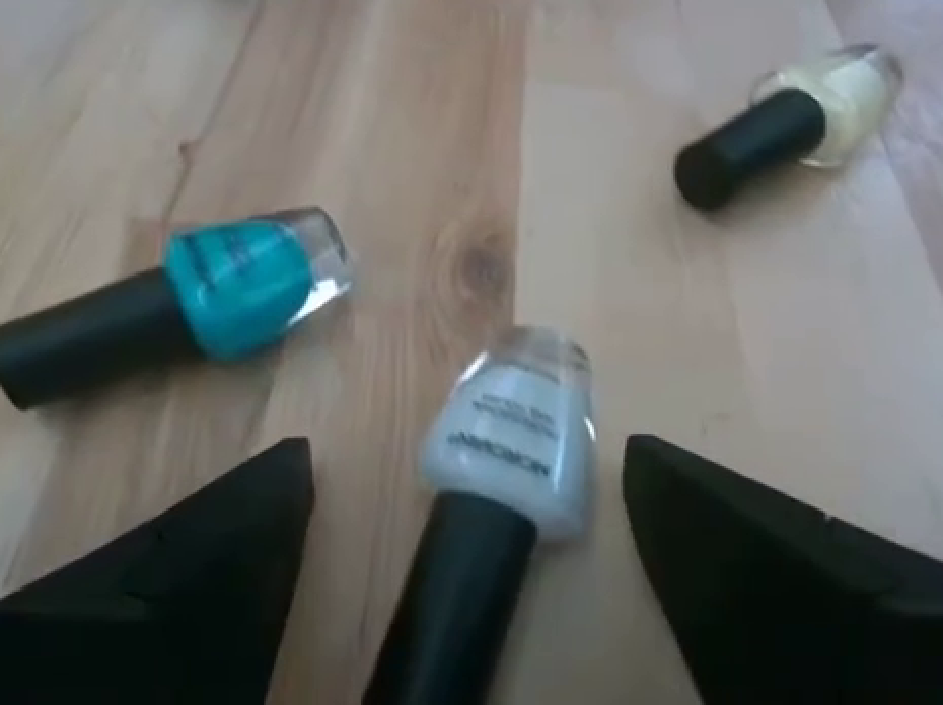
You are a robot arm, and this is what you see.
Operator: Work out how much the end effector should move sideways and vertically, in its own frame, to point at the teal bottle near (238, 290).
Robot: Left by 4.0 cm, then up by 2.6 cm
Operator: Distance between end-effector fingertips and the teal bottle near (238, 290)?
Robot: 4.9 cm
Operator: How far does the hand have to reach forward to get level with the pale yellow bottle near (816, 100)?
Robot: 5.8 cm
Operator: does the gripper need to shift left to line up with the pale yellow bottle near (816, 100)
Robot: No
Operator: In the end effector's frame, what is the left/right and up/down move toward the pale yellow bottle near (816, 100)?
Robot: Right by 7.9 cm, then up by 5.8 cm
